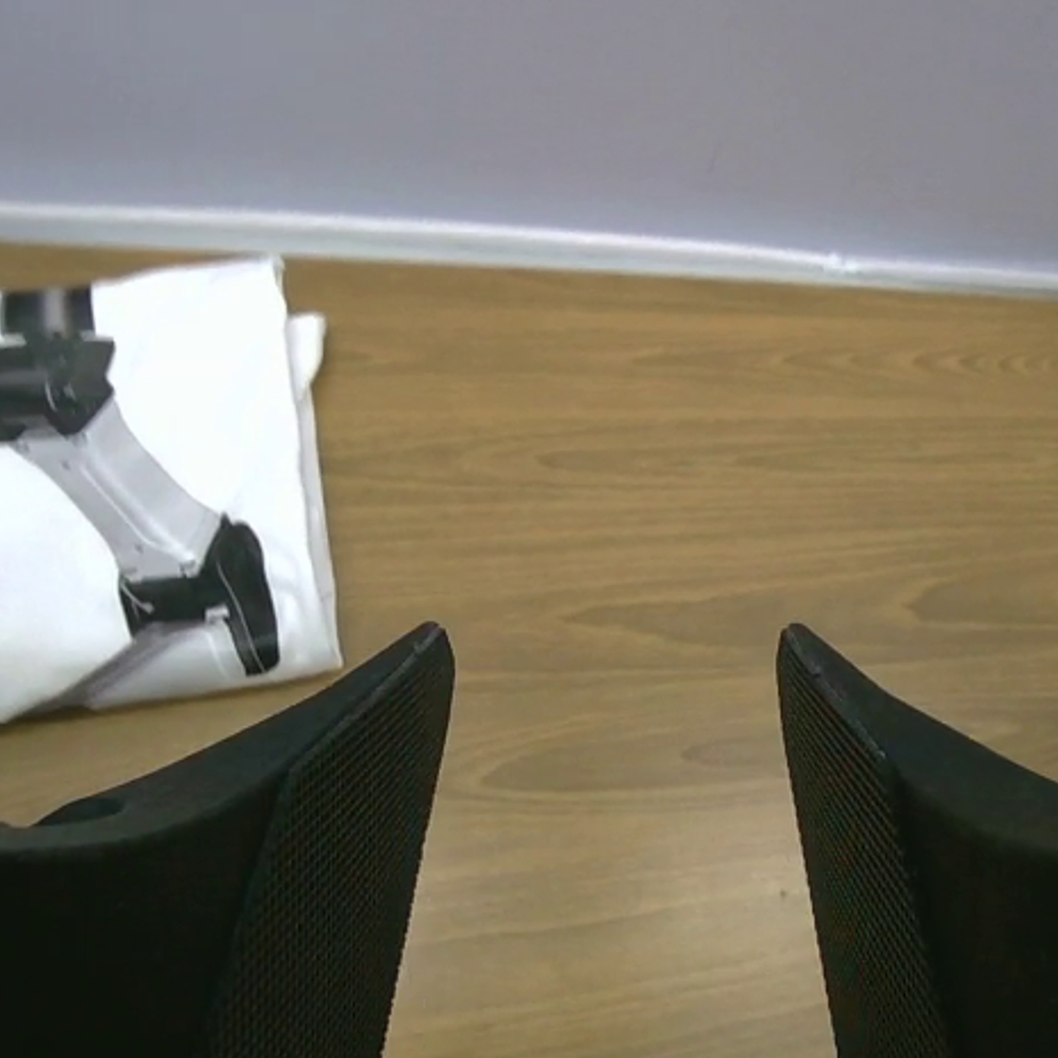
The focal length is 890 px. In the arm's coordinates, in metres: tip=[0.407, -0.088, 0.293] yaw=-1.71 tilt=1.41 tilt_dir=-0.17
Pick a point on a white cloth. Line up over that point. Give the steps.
White cloth: pixel (17, 601)
Where the gripper would land: (496, 897)
Gap right in the picture ≈ -0.205 m
Gap up in the picture ≈ 0.098 m
Picture right, in the arm's axes = (cos(yaw), sin(yaw)) = (cos(-1.71), sin(-1.71)) = (-0.139, -0.990)
Picture up, in the arm's axes = (-sin(yaw), cos(yaw)) = (0.990, -0.139)
Move = gap right · picture right + gap up · picture up = -0.205 · (-0.139, -0.990) + 0.098 · (0.990, -0.139) = (0.126, 0.189) m
New position = tip + move = (0.407, -0.088) + (0.126, 0.189) = (0.533, 0.101) m
Length of the move = √(0.126² + 0.189²) = 0.227 m
Lined up before the move (within 0.02 m)? 0.227 ≥ 0.02, so no
